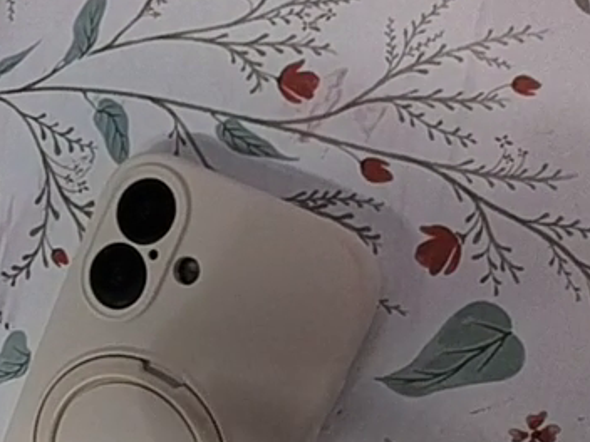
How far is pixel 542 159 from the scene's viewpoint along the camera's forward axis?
0.130 meters

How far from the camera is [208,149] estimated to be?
15.0 cm

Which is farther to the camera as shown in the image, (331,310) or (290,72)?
(290,72)

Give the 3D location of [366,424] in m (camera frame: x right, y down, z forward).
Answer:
(0.018, 0.048, 0.129)

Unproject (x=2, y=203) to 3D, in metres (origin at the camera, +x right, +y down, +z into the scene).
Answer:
(-0.091, -0.007, 0.163)

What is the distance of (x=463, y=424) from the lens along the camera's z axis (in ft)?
0.408

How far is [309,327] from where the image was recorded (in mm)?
124

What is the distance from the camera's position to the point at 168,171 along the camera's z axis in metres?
0.137

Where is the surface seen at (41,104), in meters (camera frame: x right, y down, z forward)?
(-0.079, -0.038, 0.166)

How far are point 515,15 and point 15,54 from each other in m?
0.155

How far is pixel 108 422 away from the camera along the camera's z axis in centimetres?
13.1

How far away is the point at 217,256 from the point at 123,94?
6.2 cm

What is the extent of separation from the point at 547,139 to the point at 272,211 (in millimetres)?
69

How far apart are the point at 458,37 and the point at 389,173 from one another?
4.1 centimetres

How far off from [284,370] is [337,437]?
0.024 m

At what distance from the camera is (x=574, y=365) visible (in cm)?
12.1

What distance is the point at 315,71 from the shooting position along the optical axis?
0.147 meters

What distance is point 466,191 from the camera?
0.437 feet

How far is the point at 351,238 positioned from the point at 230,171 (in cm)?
3.9

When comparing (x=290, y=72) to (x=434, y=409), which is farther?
(x=290, y=72)
